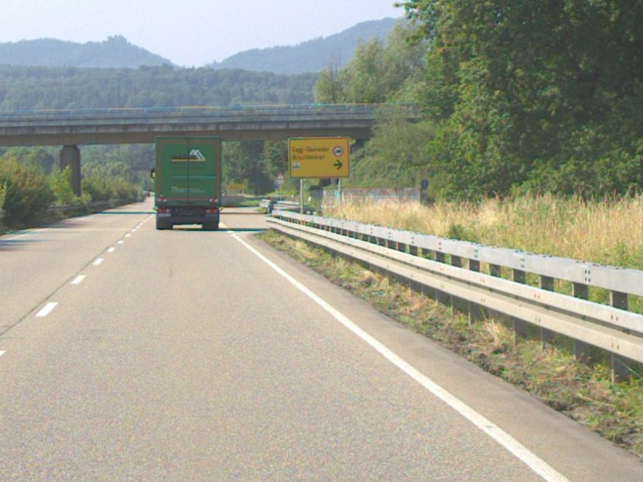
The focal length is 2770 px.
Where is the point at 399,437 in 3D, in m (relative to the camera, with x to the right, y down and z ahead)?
(0.50, 1.25, 17.77)

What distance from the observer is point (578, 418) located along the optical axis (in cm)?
1904

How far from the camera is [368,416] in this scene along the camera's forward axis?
19278mm

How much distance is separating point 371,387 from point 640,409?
9.45 ft

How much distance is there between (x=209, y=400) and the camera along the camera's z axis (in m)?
20.6

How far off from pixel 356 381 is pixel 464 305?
1199 centimetres

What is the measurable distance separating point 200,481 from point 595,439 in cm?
356

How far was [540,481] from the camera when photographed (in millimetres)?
14997

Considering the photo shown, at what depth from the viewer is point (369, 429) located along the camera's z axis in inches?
718

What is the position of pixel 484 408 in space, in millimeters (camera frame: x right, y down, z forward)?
(1173, 1195, 20022)

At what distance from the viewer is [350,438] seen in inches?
690

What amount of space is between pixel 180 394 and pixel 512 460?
554cm

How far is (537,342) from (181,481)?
41.6 feet

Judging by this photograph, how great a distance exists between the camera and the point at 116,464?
1589 centimetres

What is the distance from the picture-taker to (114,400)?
67.7 feet

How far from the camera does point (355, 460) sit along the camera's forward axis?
1614 centimetres

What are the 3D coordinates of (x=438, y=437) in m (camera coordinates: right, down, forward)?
(0.74, 1.24, 17.66)
